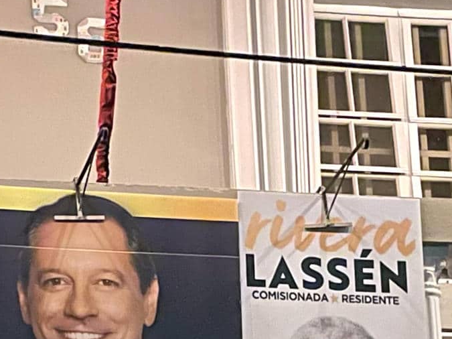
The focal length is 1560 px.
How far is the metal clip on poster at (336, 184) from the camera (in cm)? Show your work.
Edge pixels: (363, 138), (342, 234)
True size ≈ 34.6 cm
Size in the image = √((363 - 342)² + (234 - 138)²) = 98 px
Distance = focal length × true size / size in the image = 1560 × 34.6 / 98 = 550.8 cm
